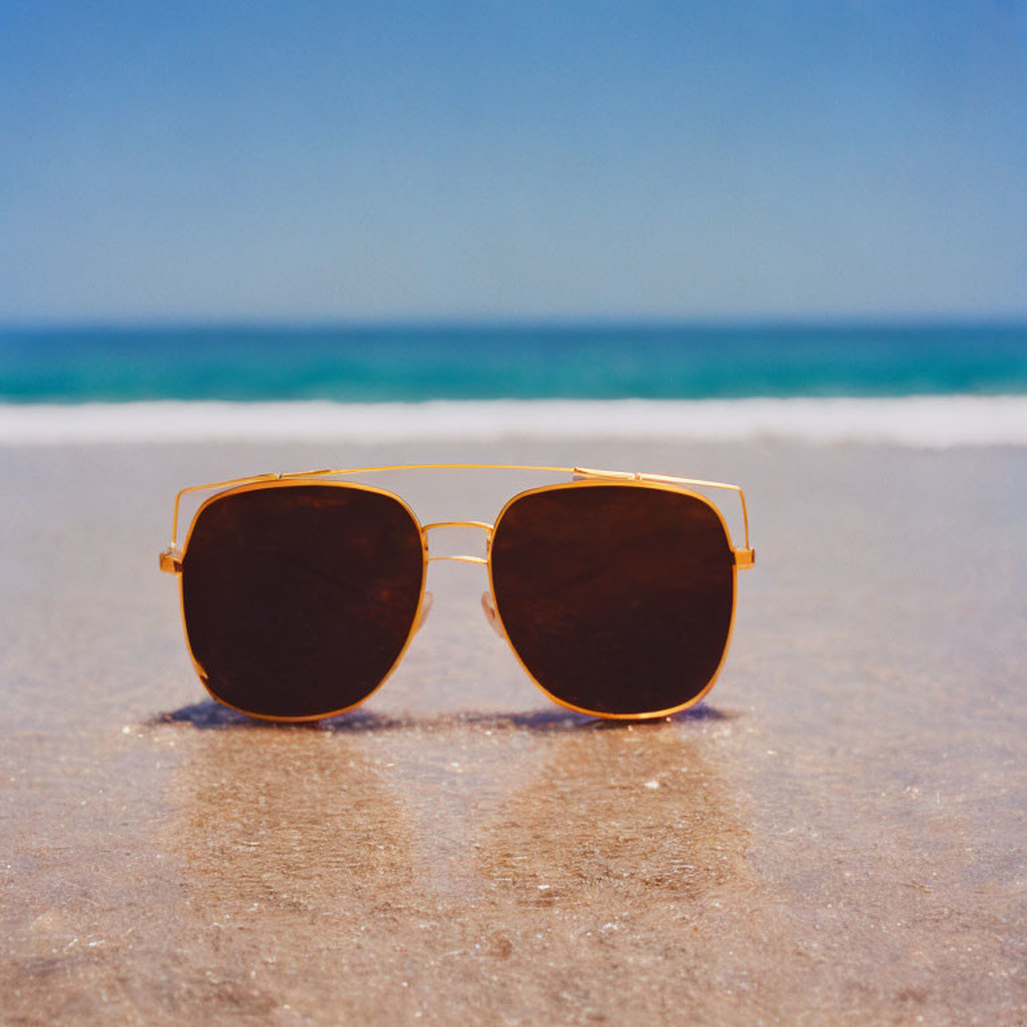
Depth estimate for the gold metal frame, please.
15.5 in
What depth would a depth sensor at the camera report for the sunglasses?
15.2 in
If I'm looking through this camera, how far away is the lens rim seen at <617, 486>?
15.1 in
camera to the dark tinted lens seen at <300, 595> distance pls
15.1 in
Work out how far the sunglasses seen at <546, 564> is from the gold metal frame seen at <494, 617>.
0.8 in
Need depth of the spot at pixel <843, 803> from the camera.
13.5 in
